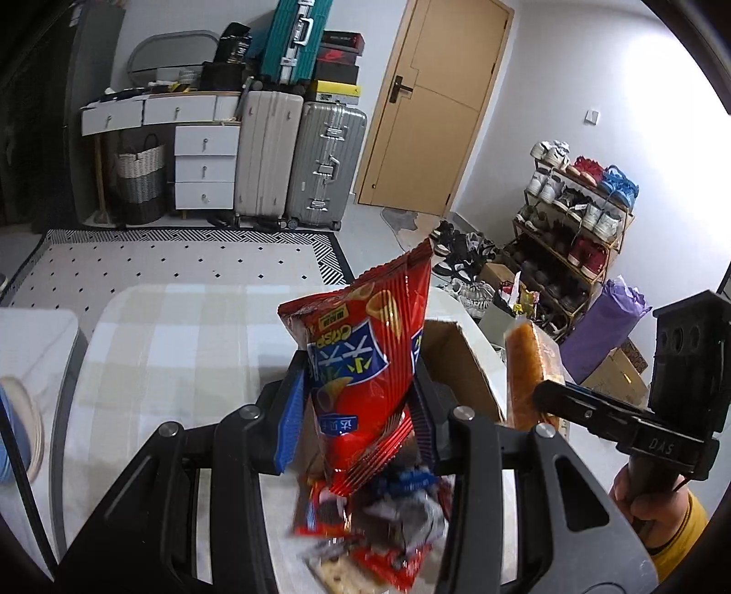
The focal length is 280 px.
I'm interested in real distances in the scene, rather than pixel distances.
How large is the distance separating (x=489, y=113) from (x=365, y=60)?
1354 mm

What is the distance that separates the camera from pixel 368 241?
191.2 centimetres

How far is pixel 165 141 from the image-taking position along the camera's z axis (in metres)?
1.240

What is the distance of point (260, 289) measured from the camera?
52.0 cm

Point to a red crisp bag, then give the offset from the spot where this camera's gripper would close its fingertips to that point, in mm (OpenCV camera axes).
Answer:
(361,361), offset (1, -7, -25)

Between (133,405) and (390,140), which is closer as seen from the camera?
(133,405)

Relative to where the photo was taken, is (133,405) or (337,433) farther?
(133,405)

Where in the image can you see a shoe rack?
[571, 223]

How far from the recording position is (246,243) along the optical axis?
1.527 metres

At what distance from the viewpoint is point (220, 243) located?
1.463 m

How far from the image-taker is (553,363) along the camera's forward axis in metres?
0.177

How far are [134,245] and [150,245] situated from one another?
0.368 feet

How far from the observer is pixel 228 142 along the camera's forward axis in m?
1.313

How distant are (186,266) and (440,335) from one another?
131.7 cm

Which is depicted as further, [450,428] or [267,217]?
[267,217]

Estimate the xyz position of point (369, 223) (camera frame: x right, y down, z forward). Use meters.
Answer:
(0.077, -0.514, 2.165)

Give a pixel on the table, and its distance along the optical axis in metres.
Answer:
[160, 347], 0.354 metres

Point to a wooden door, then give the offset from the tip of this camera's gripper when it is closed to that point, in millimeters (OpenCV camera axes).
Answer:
[434, 105], offset (651, -1635, 1888)

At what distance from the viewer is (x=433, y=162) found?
2399 millimetres

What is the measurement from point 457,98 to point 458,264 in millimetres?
1601

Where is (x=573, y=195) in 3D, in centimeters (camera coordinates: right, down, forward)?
(137.3, -60.1, 134.9)
